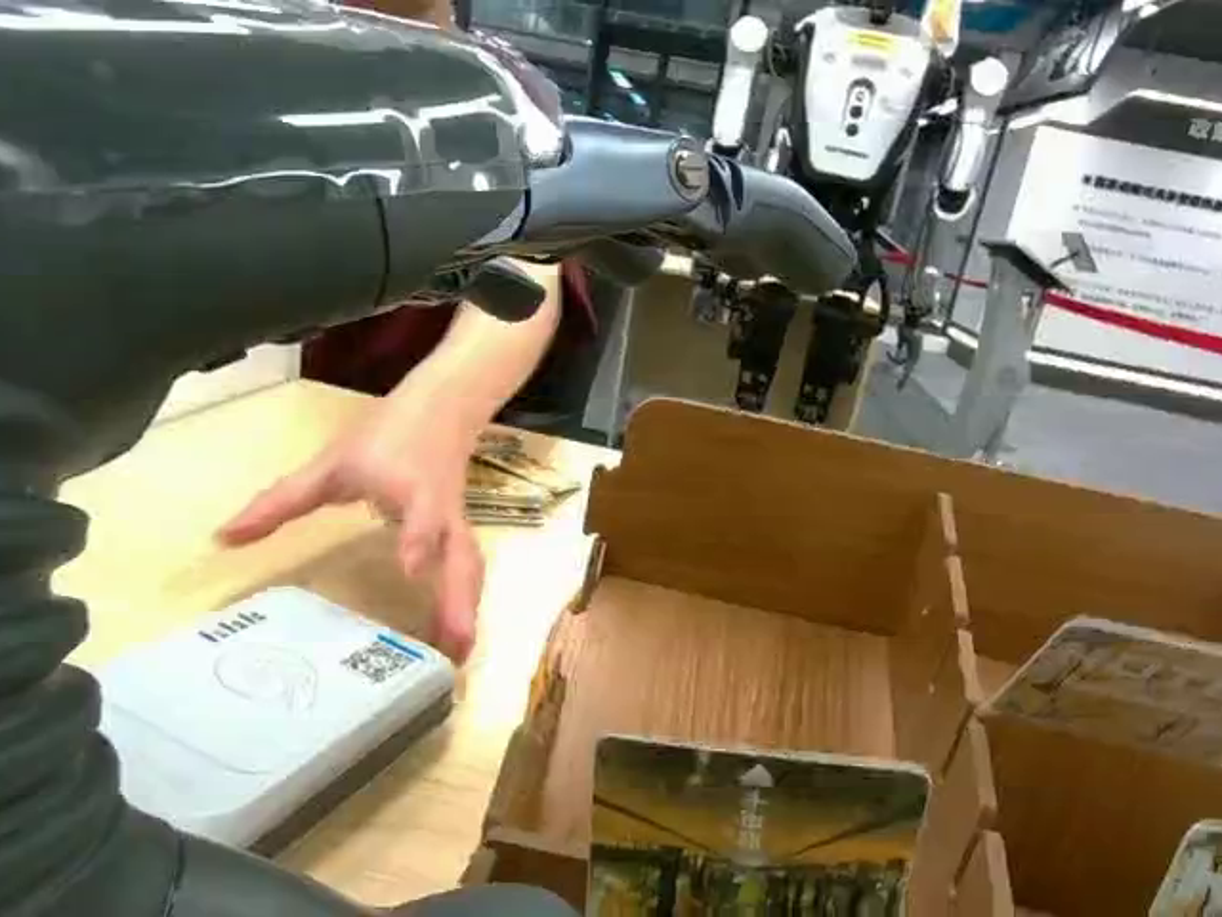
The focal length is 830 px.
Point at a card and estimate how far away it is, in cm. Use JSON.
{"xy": [737, 831], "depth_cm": 13.8}
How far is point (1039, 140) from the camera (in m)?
5.798
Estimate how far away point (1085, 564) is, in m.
0.250
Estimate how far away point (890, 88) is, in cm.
192.0
